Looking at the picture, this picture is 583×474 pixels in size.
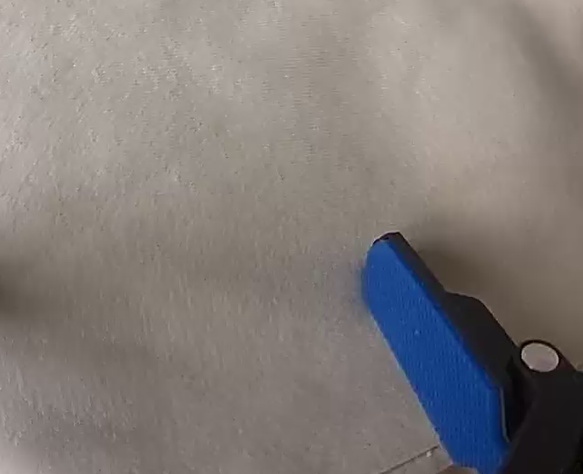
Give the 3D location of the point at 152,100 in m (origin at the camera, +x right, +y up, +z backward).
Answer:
(-0.032, 0.031, -0.123)

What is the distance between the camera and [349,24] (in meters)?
0.14

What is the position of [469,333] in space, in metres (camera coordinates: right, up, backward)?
(0.030, -0.017, -0.090)

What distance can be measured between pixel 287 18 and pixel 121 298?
3.08 inches

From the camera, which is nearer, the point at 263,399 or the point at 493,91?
the point at 263,399

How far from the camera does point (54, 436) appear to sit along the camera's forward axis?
0.10 meters

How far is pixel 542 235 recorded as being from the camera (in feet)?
0.44

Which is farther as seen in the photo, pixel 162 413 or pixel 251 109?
pixel 251 109

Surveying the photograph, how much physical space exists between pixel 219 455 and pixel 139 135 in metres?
0.07

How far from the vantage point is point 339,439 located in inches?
4.46

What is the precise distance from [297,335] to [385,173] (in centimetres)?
4.4

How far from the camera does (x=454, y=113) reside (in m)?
0.14

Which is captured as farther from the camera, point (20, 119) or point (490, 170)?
point (490, 170)

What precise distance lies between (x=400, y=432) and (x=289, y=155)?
0.07 m

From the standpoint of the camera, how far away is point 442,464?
0.12 metres

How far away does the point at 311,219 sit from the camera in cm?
12.7

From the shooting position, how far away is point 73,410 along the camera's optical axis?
103 millimetres

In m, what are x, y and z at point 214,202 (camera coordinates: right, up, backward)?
(-0.017, 0.008, -0.123)

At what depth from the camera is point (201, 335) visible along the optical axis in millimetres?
115

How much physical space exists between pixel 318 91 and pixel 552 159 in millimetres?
68
